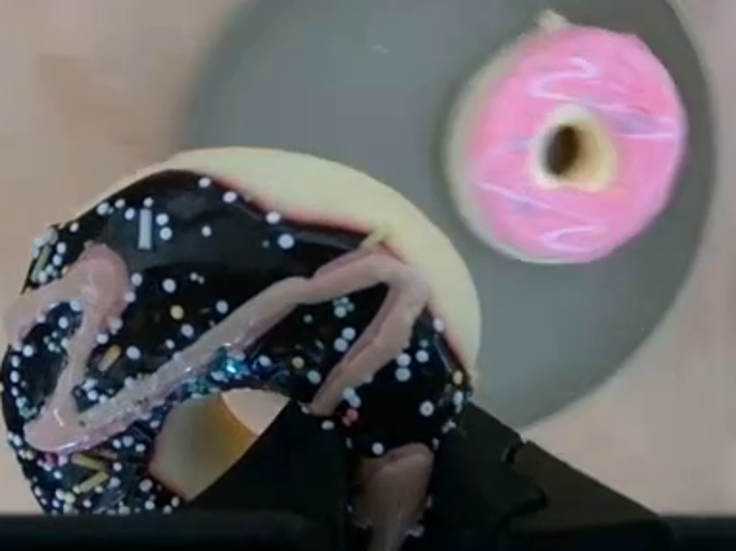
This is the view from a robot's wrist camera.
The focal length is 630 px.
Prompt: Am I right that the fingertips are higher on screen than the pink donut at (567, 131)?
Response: no

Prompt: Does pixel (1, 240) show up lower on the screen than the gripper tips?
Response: no

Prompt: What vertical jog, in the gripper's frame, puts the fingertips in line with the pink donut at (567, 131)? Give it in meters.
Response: 0.027 up

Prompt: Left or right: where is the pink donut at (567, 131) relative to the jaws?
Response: right

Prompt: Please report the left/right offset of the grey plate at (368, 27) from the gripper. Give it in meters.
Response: 0.011 right

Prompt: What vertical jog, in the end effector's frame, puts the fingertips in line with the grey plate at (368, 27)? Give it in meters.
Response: 0.062 up

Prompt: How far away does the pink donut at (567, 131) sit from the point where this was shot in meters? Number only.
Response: 0.221

